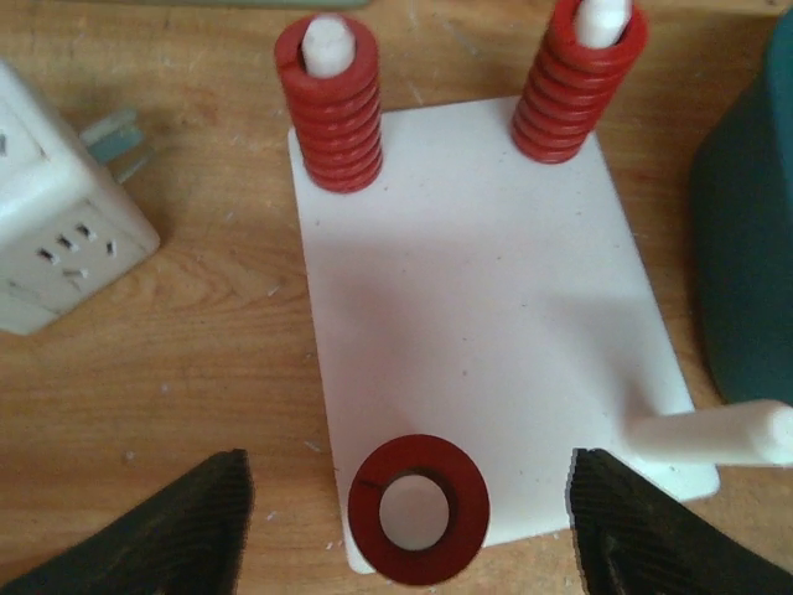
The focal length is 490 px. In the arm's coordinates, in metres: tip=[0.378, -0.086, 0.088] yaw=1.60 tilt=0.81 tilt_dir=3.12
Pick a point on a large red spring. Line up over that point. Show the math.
Large red spring: pixel (574, 79)
Where the gripper would land: (408, 473)
Error right in the image ≈ 0.051 m
Error up in the image ≈ 0.115 m
Image right, in the arm's axes = (cos(yaw), sin(yaw)) = (cos(1.60), sin(1.60)) = (-0.029, 1.000)
Image up, in the arm's axes = (-sin(yaw), cos(yaw)) = (-1.000, -0.029)
Move = error right · image right + error up · image up = 0.051 · (-0.029, 1.000) + 0.115 · (-1.000, -0.029) = (-0.116, 0.048) m
Goal = tip + move = (0.378, -0.086) + (-0.116, 0.048) = (0.262, -0.038) m
Length of the move = √((-0.116)² + 0.048²) = 0.126 m
Lined up to begin with (within 0.02 m)? 0.126 ≥ 0.02, so no
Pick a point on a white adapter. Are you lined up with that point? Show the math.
White adapter: pixel (72, 229)
Where the gripper would land: (408, 473)
Error right in the image ≈ -0.101 m
Error up in the image ≈ 0.070 m
Image right, in the arm's axes = (cos(yaw), sin(yaw)) = (cos(1.60), sin(1.60)) = (-0.029, 1.000)
Image up, in the arm's axes = (-sin(yaw), cos(yaw)) = (-1.000, -0.029)
Move = error right · image right + error up · image up = -0.101 · (-0.029, 1.000) + 0.070 · (-1.000, -0.029) = (-0.067, -0.103) m
Goal = tip + move = (0.378, -0.086) + (-0.067, -0.103) = (0.311, -0.189) m
Length of the move = √((-0.067)² + (-0.103)²) = 0.123 m
Lined up (within 0.02 m)? 0.123 ≥ 0.02, so no
